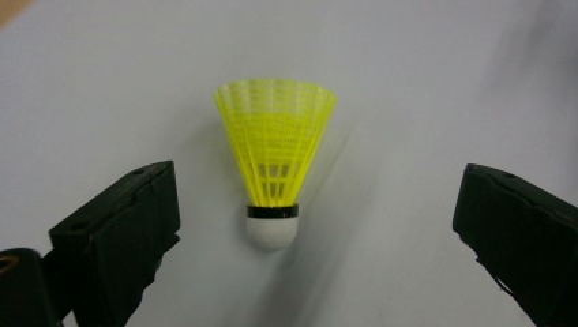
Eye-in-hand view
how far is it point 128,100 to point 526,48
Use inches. Around 11 inches
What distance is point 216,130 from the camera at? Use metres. Around 0.18 metres
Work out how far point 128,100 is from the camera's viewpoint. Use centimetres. Around 18 centimetres
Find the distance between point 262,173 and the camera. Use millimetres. Around 135 millimetres
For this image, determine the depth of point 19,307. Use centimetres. Around 5 centimetres
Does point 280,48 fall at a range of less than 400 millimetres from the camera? Yep
